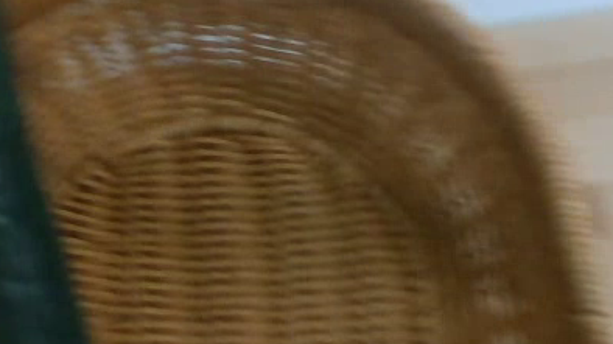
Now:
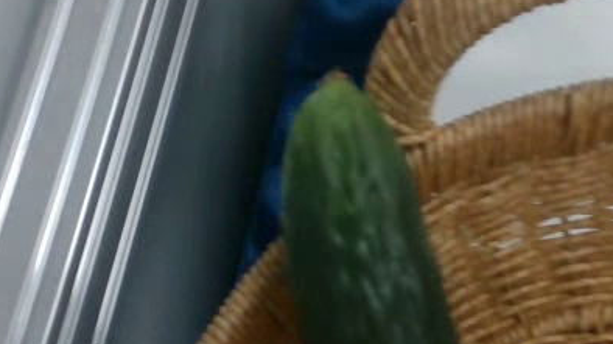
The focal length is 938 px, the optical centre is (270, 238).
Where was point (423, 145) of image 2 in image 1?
out of view
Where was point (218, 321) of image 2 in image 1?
out of view
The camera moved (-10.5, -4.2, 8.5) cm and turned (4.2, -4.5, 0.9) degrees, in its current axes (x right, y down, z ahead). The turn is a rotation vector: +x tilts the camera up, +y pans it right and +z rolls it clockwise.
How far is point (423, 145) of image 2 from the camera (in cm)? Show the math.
Match in image 1: out of view, so can't triangulate
Depth: about 25.4 cm
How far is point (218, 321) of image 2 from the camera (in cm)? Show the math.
Match in image 1: out of view, so can't triangulate
Depth: about 26.2 cm
